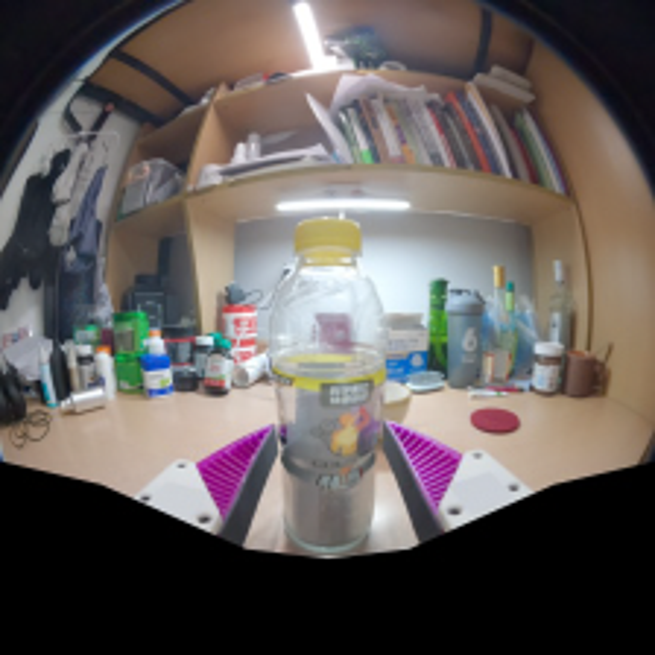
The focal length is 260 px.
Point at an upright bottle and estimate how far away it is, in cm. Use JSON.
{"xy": [326, 375], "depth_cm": 12.6}
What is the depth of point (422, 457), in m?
0.100
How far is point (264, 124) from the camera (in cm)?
65.0
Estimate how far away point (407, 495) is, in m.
0.091
